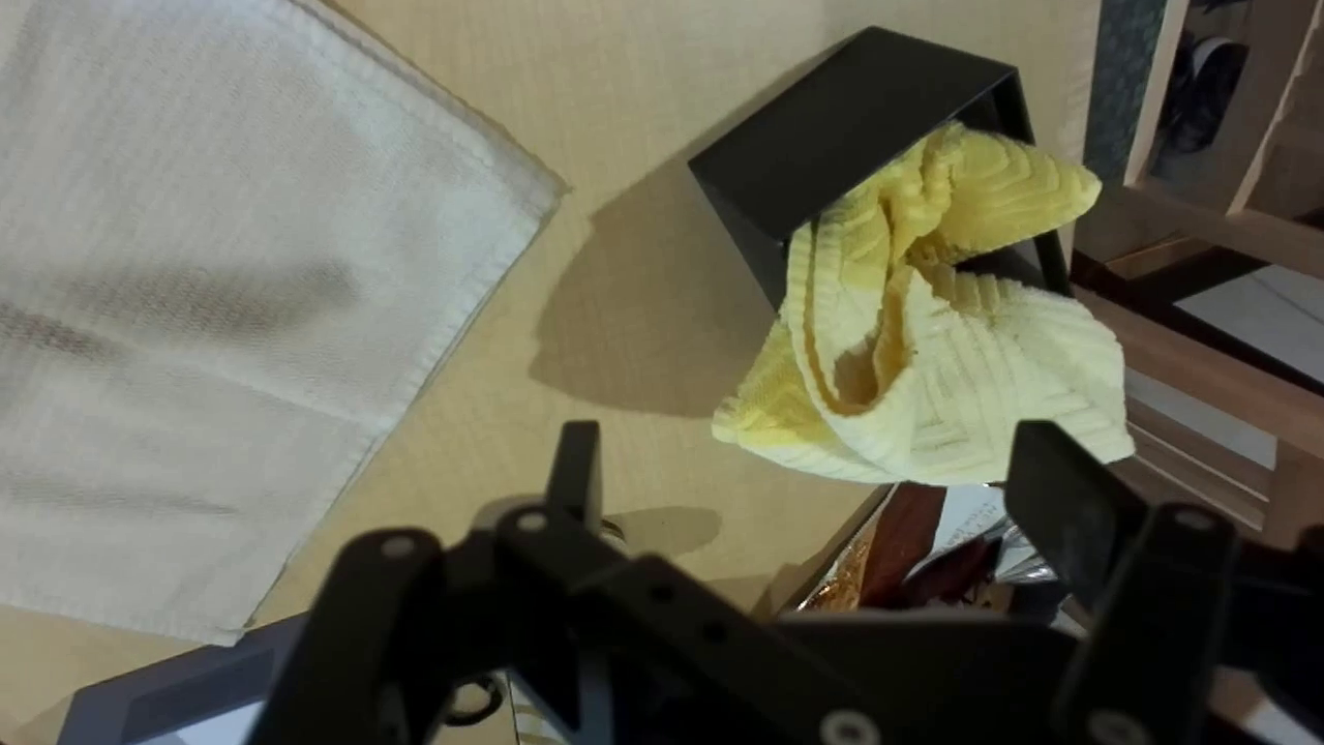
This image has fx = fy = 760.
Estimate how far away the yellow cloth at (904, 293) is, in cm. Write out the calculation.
Physical span ≈ 13.5 cm
Edge pixels: (889, 163), (928, 483)
Apparent span = √((928 − 889)² + (483 − 163)²) = 322 px
Distance from the camera = focal length × physical span ÷ apparent span = 760 × 13.5 ÷ 322 = 31.9 cm
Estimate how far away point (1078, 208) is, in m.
0.332
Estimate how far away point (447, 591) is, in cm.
10.9
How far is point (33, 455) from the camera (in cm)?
37.0
